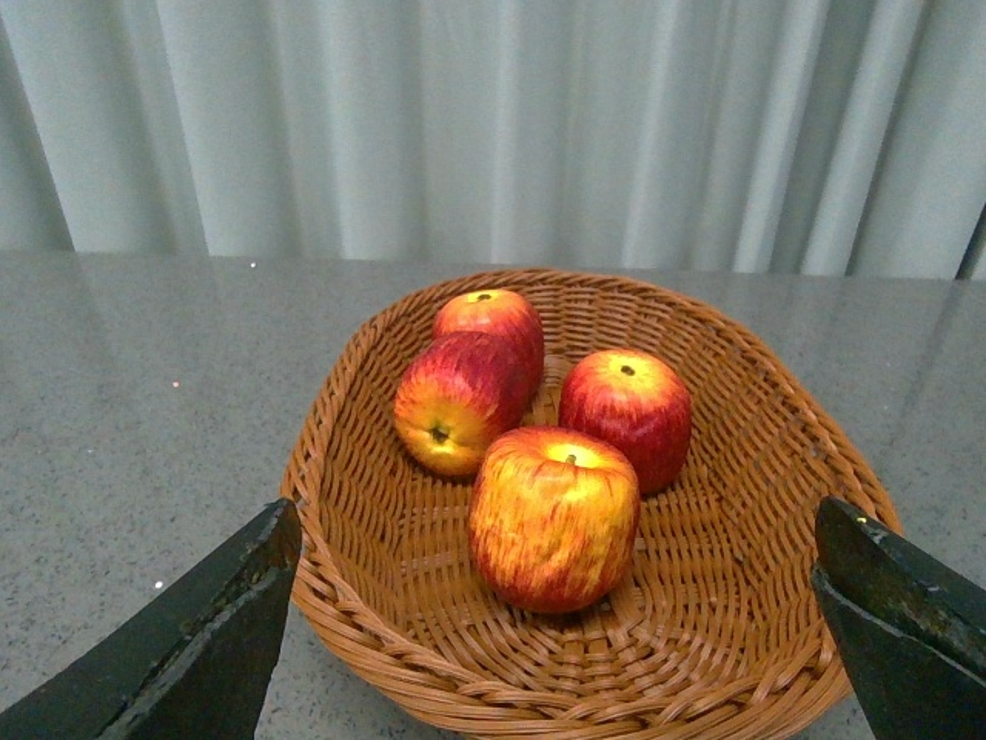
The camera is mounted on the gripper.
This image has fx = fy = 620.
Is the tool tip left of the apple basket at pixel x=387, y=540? No
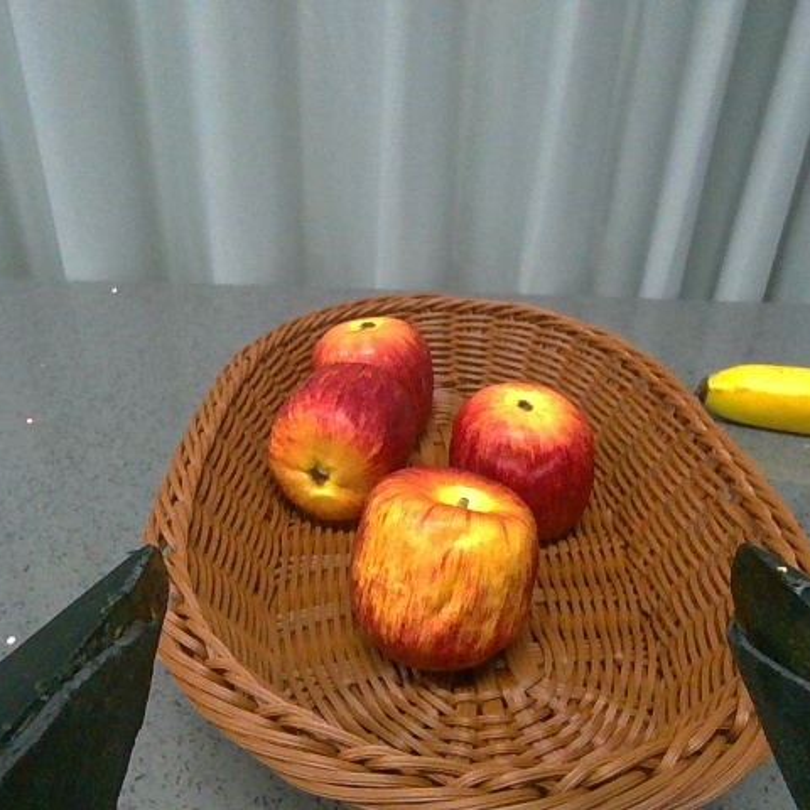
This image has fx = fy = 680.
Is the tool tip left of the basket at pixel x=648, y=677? Yes
